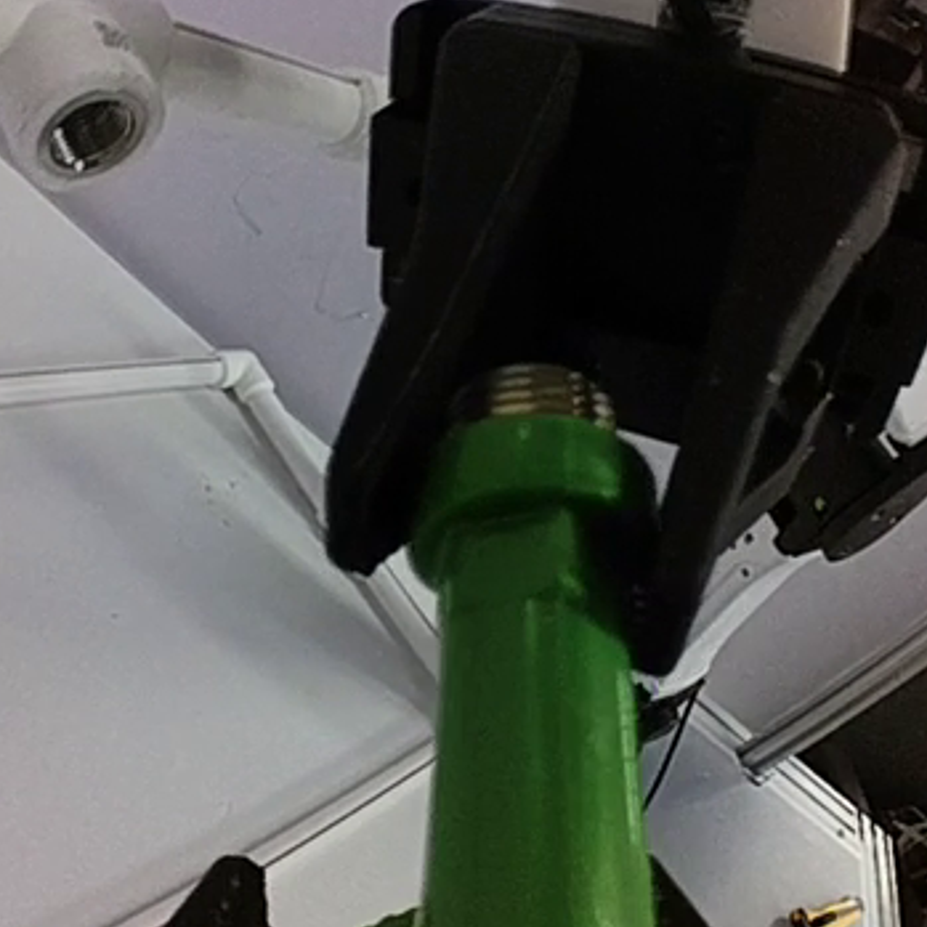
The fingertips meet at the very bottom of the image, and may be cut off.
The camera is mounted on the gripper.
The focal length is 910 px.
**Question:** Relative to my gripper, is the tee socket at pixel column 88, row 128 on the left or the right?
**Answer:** left

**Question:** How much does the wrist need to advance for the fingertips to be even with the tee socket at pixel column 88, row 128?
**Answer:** 14.1 cm

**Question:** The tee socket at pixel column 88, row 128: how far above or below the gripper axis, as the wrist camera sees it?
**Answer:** up 6.8 cm

